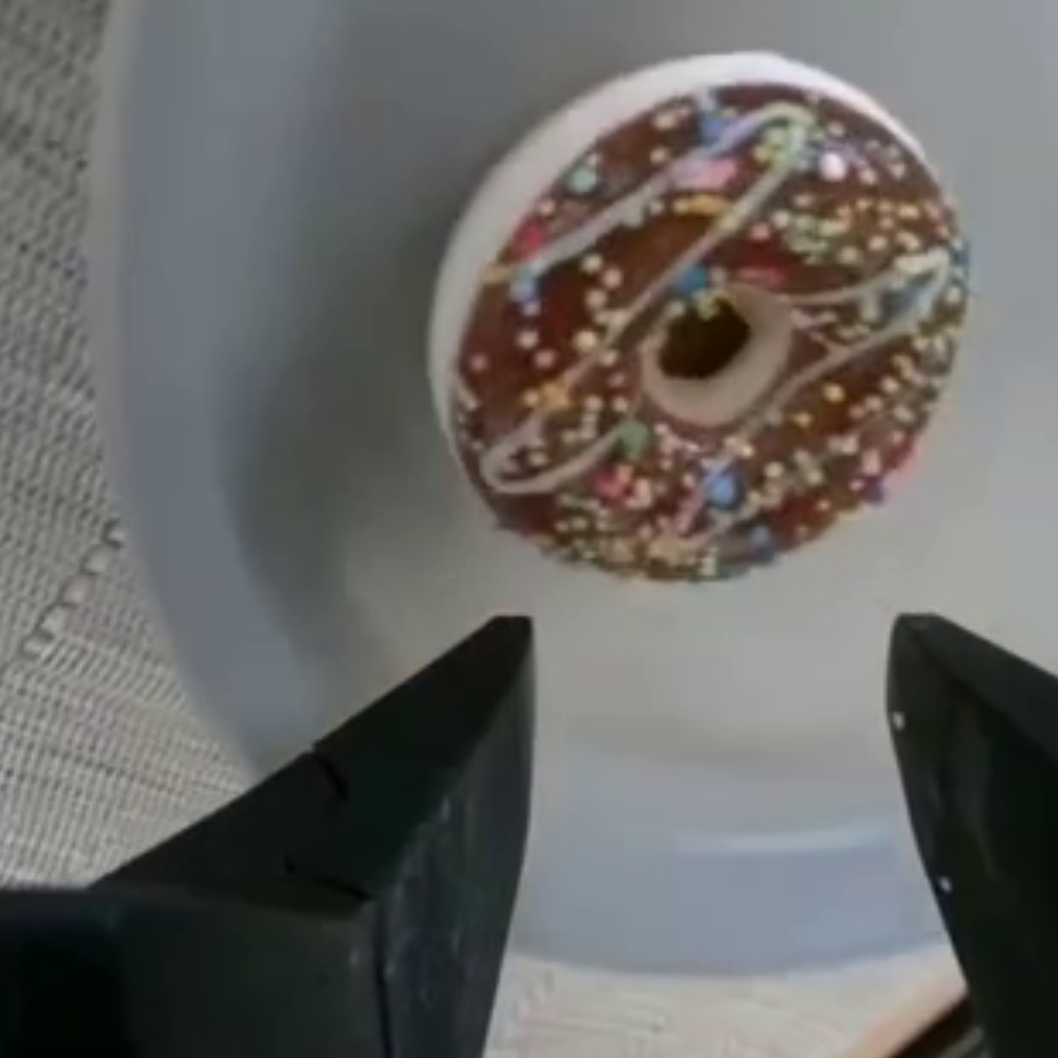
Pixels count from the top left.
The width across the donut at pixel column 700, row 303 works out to 0.048 m.
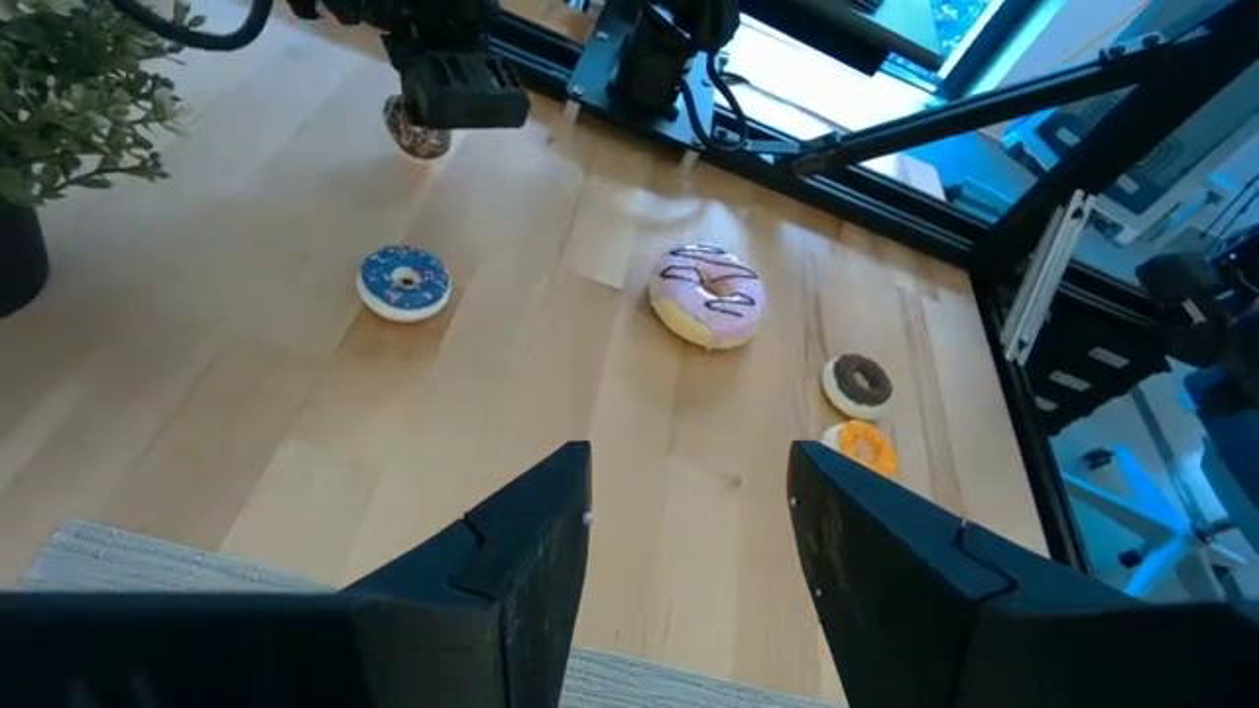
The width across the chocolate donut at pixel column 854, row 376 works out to 0.047 m.
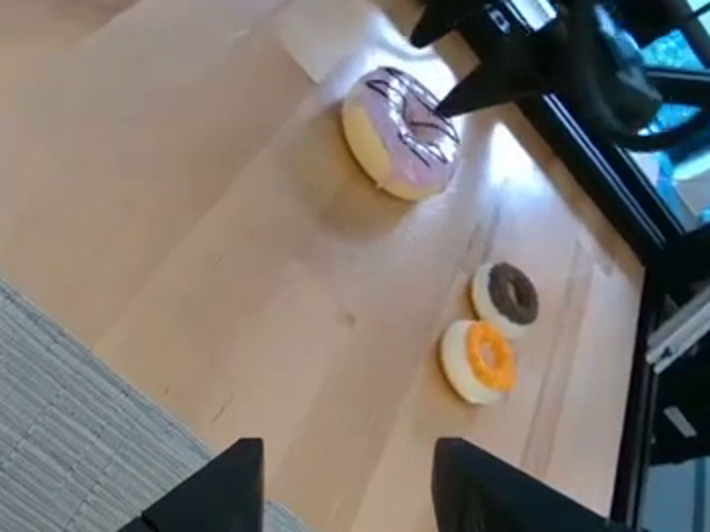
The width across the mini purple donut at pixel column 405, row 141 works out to 0.077 m.
